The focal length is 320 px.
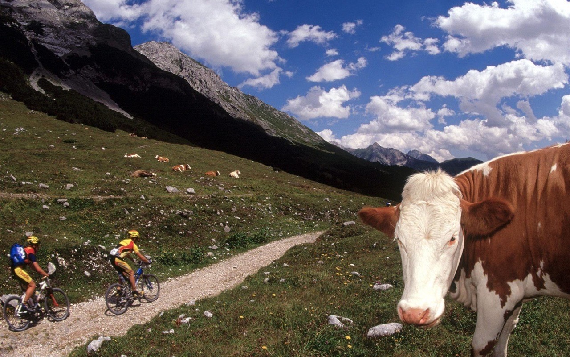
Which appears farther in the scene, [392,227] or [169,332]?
[169,332]

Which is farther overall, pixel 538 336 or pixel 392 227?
pixel 538 336

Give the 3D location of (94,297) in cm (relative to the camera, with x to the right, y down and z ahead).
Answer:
(-744, 466, 1266)

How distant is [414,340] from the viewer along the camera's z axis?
19.8 feet

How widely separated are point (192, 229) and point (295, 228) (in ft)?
30.8

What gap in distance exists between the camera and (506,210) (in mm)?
3547

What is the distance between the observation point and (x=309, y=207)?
33.6 m

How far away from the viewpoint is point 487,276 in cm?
406

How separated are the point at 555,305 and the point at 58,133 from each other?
166ft

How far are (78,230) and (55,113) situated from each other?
4373 cm

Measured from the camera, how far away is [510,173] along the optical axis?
14.1 ft

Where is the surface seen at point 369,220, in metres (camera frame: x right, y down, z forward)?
(1.21, 0.60, 4.63)

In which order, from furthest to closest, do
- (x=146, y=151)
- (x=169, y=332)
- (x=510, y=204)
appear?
(x=146, y=151) → (x=169, y=332) → (x=510, y=204)

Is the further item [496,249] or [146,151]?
[146,151]

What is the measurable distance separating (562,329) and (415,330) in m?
3.03

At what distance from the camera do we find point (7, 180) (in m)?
21.8

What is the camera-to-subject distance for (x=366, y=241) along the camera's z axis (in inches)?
717

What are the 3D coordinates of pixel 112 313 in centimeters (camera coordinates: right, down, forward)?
(-614, 478, 1152)

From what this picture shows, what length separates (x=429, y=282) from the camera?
3.54 meters

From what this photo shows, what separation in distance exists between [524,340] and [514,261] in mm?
3437

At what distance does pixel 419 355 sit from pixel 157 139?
63.6 m

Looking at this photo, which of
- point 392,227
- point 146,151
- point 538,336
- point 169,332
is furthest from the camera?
point 146,151

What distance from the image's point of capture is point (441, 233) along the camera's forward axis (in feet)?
12.0
